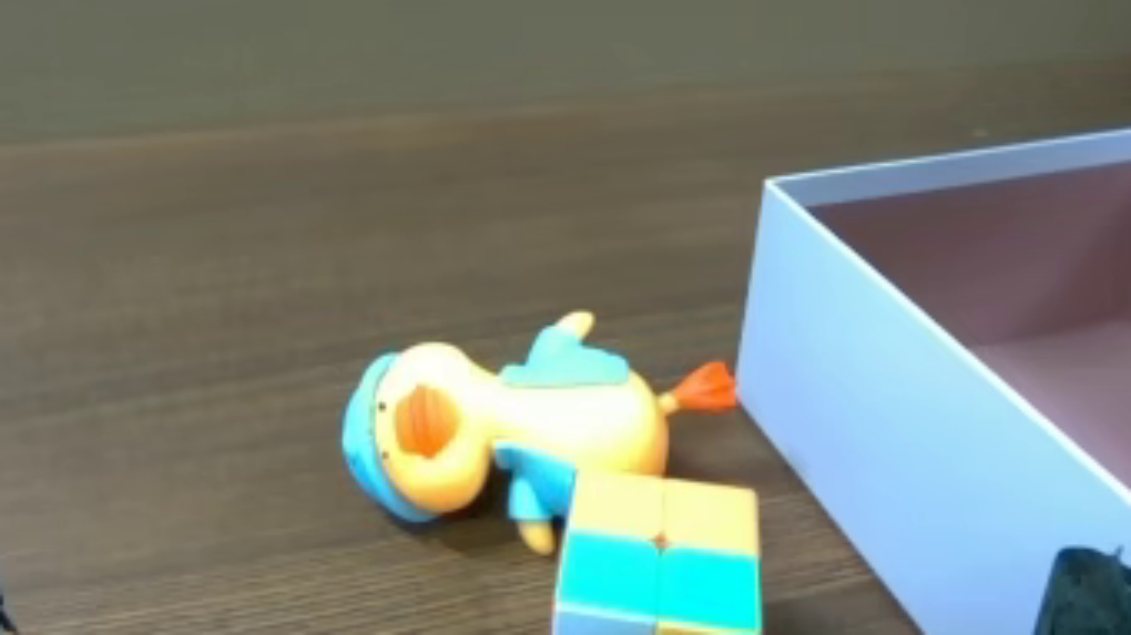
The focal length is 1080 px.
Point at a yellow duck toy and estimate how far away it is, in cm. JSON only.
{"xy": [547, 417], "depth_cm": 32.7}
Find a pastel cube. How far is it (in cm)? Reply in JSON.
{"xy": [710, 513], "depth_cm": 28.4}
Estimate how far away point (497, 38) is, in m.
0.63
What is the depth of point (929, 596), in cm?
30.2
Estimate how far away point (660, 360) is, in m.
0.43
